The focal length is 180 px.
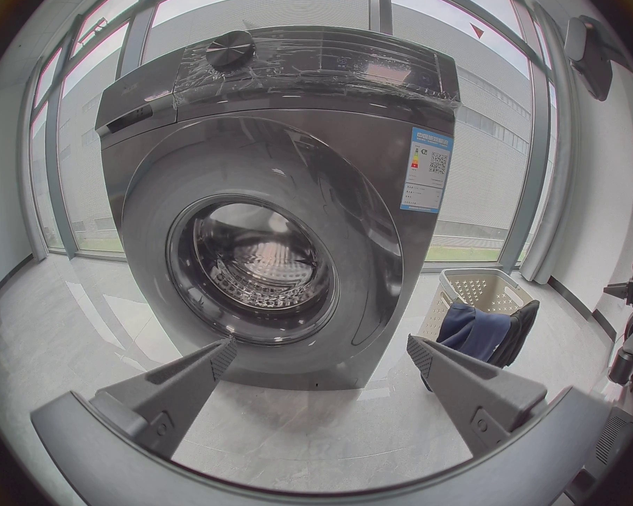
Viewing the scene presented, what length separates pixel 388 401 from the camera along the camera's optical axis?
47.8 cm

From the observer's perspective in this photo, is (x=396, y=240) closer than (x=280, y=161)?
No

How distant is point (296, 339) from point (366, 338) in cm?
13.3

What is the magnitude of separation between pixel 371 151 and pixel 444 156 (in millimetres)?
106

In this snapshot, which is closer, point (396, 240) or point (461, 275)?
point (396, 240)

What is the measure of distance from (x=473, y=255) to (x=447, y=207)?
0.579 m

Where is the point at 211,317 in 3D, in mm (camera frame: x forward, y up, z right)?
(341, -137, -219)

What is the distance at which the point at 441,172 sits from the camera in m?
0.205

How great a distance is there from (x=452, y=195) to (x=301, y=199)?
125.6cm

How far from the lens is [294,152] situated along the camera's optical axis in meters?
0.176

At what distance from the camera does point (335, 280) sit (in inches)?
10.63

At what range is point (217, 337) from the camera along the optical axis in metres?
0.345

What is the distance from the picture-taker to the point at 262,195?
207 millimetres

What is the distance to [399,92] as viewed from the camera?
153 millimetres

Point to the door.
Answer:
[251,271]

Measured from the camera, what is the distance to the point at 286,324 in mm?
361

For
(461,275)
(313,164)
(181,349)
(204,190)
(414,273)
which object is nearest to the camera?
(313,164)

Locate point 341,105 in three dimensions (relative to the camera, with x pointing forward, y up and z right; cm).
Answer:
(16.9, 16.5, 2.8)
